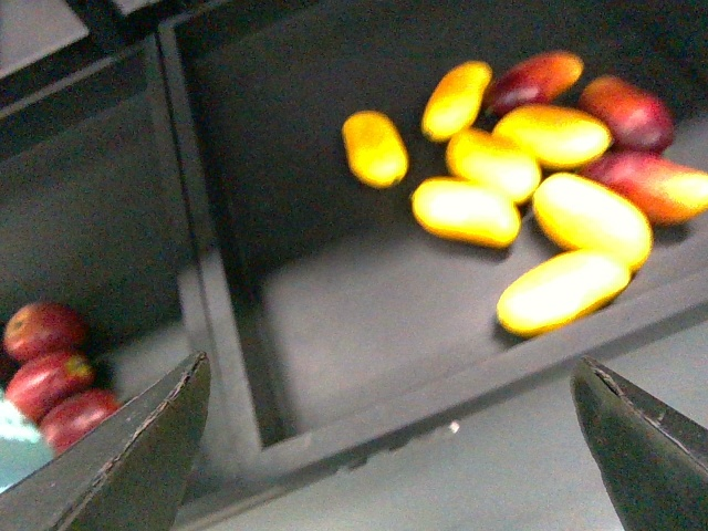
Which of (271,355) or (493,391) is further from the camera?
(271,355)

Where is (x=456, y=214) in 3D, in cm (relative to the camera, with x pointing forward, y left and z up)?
(47.5, -11.0, 6.1)

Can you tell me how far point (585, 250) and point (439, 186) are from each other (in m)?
0.17

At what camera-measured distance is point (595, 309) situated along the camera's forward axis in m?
0.41

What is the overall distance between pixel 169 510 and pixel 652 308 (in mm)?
405

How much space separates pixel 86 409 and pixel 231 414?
0.17 metres

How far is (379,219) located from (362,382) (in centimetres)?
20.0

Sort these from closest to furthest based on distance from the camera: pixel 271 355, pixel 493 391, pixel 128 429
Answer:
pixel 128 429
pixel 493 391
pixel 271 355

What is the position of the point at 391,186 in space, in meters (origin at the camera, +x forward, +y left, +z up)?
(0.555, -0.046, 0.106)

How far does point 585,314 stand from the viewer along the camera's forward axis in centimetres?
40.6

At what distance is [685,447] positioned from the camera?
70mm

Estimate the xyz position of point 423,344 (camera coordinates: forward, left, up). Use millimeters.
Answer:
(451, -70, -75)

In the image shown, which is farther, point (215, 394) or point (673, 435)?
point (215, 394)

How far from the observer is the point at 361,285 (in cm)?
49.9

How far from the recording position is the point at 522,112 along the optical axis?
51.8cm

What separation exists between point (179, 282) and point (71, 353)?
159 millimetres

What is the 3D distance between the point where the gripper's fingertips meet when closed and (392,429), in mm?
292

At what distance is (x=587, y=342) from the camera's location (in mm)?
368

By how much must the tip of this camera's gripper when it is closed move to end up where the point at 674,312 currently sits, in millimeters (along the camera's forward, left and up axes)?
(263, -259, -12)

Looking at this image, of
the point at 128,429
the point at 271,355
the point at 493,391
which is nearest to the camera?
the point at 128,429

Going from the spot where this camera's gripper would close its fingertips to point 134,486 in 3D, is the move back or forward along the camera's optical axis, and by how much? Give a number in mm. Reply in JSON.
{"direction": "back", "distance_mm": 30}

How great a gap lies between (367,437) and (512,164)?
325 millimetres

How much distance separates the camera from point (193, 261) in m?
0.51

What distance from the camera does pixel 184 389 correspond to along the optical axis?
0.09 metres

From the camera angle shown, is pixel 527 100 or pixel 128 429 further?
pixel 527 100

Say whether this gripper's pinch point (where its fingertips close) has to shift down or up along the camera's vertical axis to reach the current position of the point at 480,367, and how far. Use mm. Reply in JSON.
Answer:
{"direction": "down", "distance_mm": 61}

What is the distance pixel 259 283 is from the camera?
52.6cm
